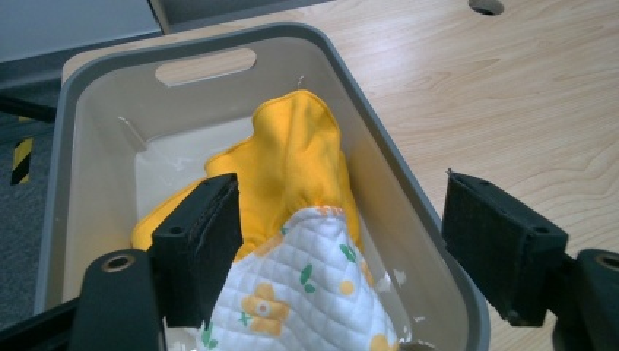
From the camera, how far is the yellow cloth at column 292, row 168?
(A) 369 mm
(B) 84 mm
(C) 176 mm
C
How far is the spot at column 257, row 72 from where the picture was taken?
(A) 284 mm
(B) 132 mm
A
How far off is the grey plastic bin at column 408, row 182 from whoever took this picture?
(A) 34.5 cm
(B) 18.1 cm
B
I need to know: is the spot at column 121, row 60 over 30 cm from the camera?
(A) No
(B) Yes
A
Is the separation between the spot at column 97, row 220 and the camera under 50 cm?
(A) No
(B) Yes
B
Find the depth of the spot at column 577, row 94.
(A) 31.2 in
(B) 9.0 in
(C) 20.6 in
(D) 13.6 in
D
